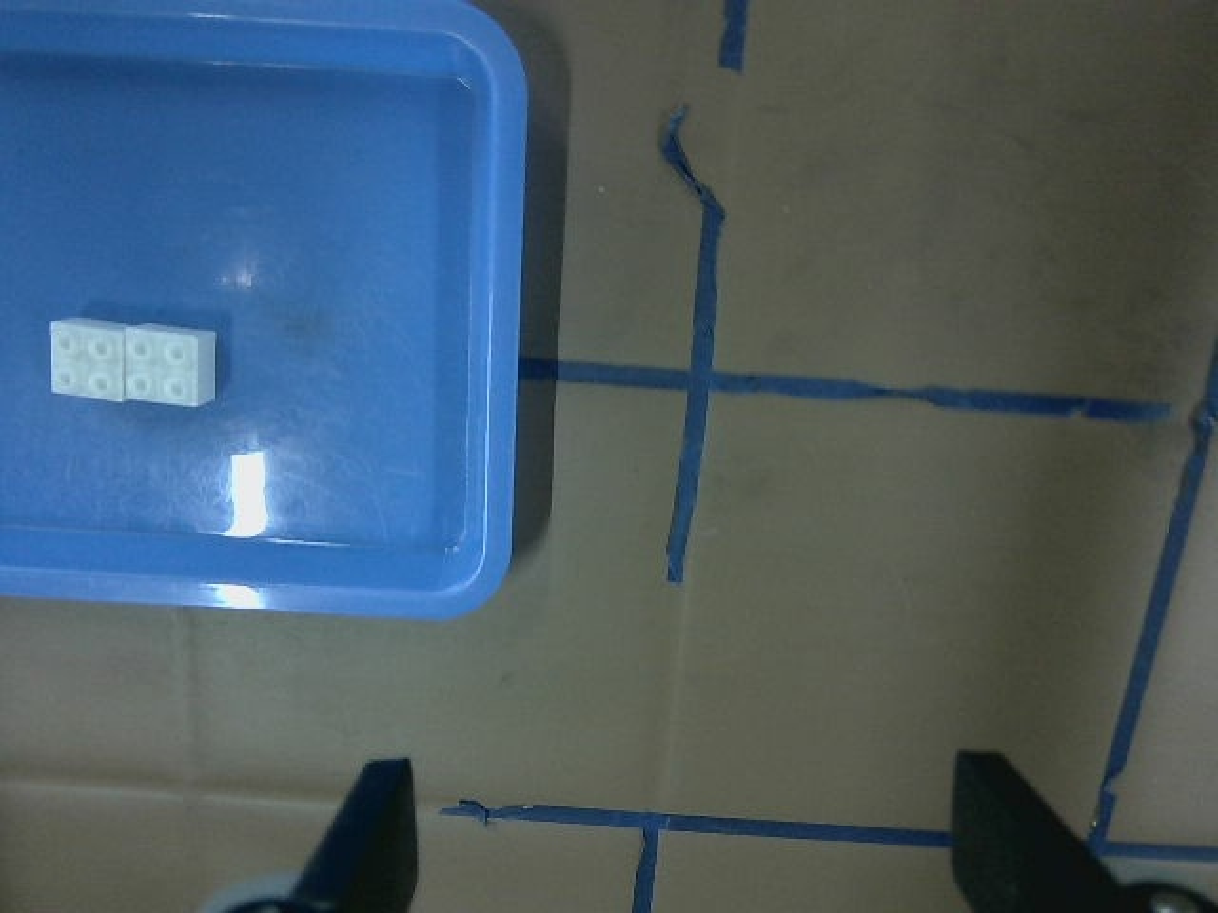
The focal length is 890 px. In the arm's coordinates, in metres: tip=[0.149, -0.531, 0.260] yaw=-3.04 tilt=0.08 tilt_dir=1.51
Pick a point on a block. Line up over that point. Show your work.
Block: pixel (86, 347)
Where the gripper would land: (646, 470)
Offset right in the image ≈ -0.246 m
Offset up in the image ≈ 0.066 m
Image right, in the arm's axes = (cos(yaw), sin(yaw)) = (cos(-3.04), sin(-3.04)) = (-0.995, -0.101)
Image up, in the arm's axes = (-sin(yaw), cos(yaw)) = (0.101, -0.995)
Move = offset right × image right + offset up × image up = -0.246 × (-0.995, -0.101) + 0.066 × (0.101, -0.995) = (0.251, -0.041) m
Goal = tip + move = (0.149, -0.531) + (0.251, -0.041) = (0.400, -0.572) m
Length of the move = √(0.251² + (-0.041)²) = 0.254 m
Lined up before the move (within 0.02 m)? 0.254 ≥ 0.02, so no
